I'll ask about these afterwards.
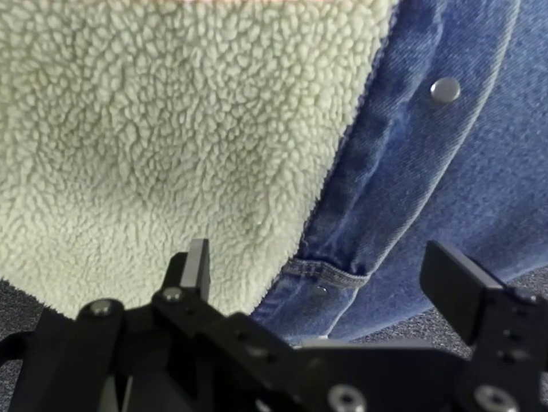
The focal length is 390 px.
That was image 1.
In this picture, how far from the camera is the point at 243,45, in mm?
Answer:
135 mm
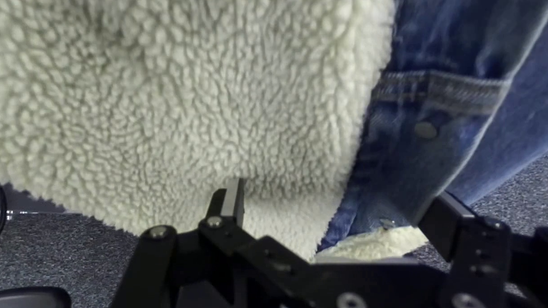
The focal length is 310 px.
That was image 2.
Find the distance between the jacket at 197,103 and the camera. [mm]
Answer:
123 mm
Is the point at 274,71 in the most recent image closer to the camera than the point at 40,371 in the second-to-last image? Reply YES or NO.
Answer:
YES
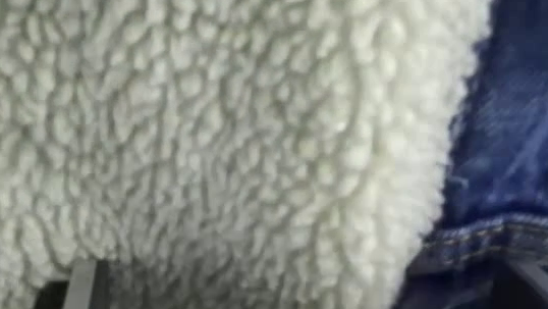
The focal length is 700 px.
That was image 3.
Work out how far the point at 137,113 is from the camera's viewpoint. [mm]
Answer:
123 mm
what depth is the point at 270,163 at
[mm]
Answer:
127 mm
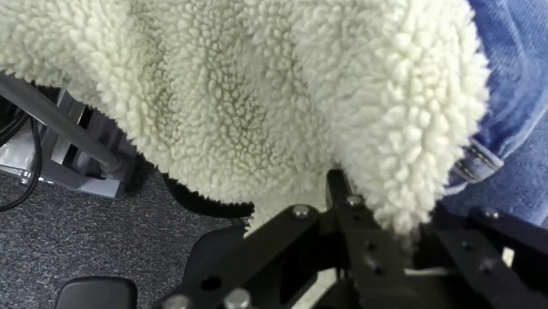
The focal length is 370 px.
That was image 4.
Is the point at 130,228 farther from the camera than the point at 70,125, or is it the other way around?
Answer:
The point at 130,228
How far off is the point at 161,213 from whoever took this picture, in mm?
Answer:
1125 mm
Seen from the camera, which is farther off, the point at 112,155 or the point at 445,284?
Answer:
The point at 112,155
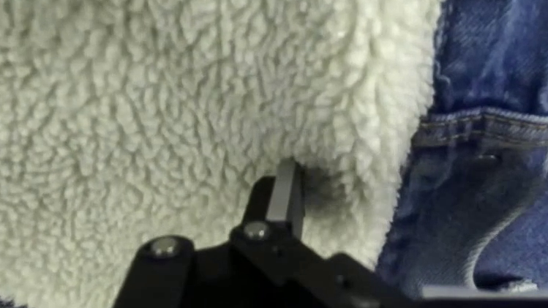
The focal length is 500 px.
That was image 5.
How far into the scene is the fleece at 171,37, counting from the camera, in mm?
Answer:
122 mm
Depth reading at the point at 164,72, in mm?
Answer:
130 mm
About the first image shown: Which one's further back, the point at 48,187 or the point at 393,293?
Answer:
The point at 393,293
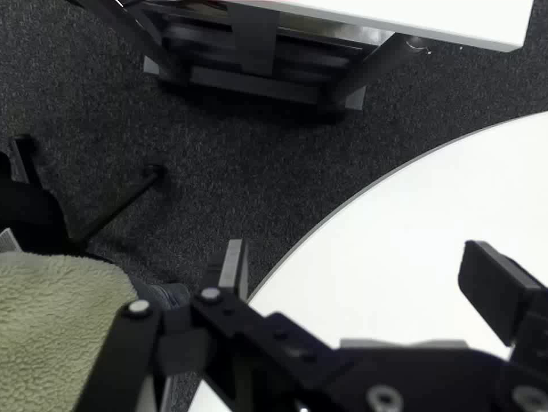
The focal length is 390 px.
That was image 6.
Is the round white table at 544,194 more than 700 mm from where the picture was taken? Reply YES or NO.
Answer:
NO
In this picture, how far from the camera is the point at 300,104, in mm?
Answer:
1146 mm
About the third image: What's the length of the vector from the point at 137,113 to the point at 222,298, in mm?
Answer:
45 mm
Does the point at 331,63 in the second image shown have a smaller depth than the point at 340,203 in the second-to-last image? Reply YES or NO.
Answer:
YES
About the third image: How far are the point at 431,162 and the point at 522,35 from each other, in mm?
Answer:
26 mm
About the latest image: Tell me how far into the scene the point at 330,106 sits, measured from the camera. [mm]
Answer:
1088 mm
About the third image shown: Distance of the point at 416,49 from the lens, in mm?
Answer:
119 mm
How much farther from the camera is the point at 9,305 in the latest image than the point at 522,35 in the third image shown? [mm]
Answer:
139 mm
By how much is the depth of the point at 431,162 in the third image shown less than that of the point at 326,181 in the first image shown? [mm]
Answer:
46 mm
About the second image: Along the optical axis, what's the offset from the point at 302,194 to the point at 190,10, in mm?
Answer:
-53 mm
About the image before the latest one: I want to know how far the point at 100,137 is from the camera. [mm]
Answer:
142 mm
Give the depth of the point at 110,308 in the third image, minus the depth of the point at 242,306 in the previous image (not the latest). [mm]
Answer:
31 mm
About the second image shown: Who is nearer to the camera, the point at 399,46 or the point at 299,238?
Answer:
The point at 399,46
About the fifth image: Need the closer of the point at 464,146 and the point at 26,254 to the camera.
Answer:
The point at 464,146
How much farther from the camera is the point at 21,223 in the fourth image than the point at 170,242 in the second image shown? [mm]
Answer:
990 mm
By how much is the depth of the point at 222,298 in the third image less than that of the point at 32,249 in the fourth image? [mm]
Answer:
932 mm
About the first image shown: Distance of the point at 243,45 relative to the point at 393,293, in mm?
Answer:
170 mm
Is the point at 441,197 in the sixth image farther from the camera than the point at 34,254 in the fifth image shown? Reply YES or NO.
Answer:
YES
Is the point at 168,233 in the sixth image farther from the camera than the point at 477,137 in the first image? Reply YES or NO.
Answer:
YES
